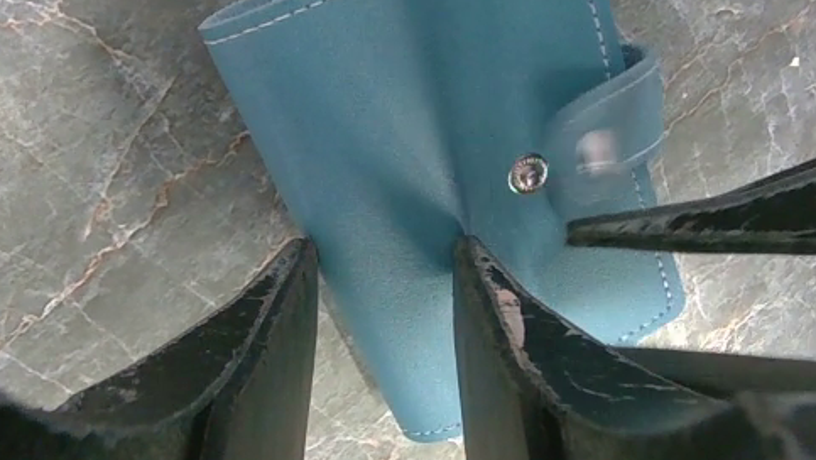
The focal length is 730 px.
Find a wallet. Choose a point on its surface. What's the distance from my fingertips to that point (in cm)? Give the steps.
Where the fingertips would meet: pixel (382, 254), depth ≈ 14.9 cm
Wallet: pixel (446, 93), depth ≈ 13.7 cm
Forward = object depth - fingertip depth = 13.7 - 14.9 = -1.2 cm
Right of the fingertips ≈ 1.2 cm
Down from the fingertips ≈ -3.2 cm
Straight-line distance = √(forward² + right² + down²) = √((-1.2)² + 1.2² + (-3.2)²) = 3.6 cm
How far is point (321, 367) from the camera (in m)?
0.171
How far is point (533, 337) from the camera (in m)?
0.092
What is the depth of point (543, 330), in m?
0.095
